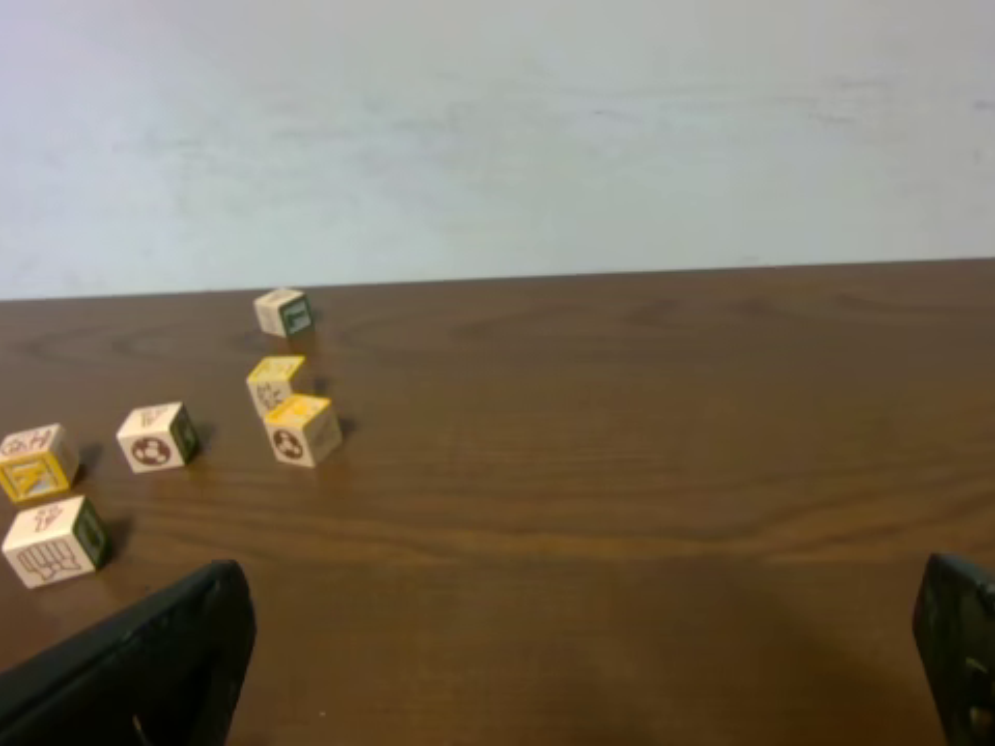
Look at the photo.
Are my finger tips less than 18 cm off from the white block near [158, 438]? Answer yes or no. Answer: No.
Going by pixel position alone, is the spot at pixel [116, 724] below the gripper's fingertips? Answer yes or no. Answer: Yes.
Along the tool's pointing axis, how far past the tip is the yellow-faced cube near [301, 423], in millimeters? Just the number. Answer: 269
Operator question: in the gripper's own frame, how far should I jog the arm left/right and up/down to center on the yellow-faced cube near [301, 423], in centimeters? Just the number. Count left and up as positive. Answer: [+15.8, -11.9]
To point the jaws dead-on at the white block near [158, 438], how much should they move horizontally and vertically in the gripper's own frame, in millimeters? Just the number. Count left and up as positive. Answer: [+243, -127]
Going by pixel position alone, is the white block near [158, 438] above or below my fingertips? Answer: Above.
